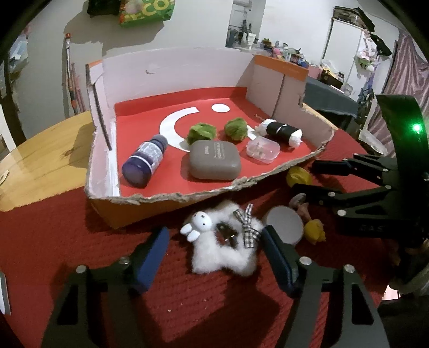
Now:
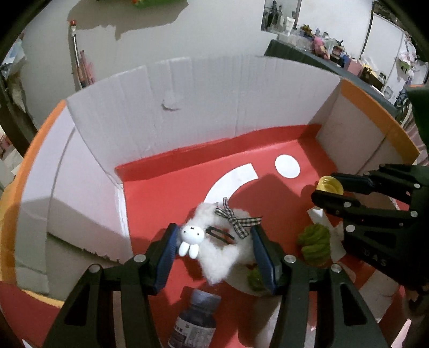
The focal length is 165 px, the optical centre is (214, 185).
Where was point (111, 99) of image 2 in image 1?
[124, 64]
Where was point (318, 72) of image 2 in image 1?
[234, 52]
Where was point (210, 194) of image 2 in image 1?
[169, 117]
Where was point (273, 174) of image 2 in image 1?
[210, 110]
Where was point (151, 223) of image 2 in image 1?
[132, 130]
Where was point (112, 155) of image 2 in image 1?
[116, 95]
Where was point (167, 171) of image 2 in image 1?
[144, 111]
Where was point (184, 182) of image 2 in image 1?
[154, 114]
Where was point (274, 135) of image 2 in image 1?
[211, 92]
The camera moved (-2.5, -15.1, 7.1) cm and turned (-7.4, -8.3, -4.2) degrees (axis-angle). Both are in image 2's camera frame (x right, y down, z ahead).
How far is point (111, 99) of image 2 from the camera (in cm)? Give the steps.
Match in image 1: (124, 64)
Lens distortion: too large to triangulate
Estimated depth ≈ 8.8 cm
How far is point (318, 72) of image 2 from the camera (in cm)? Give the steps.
Match in image 1: (234, 52)
Lens distortion: too large to triangulate
Estimated depth ≈ 11.9 cm
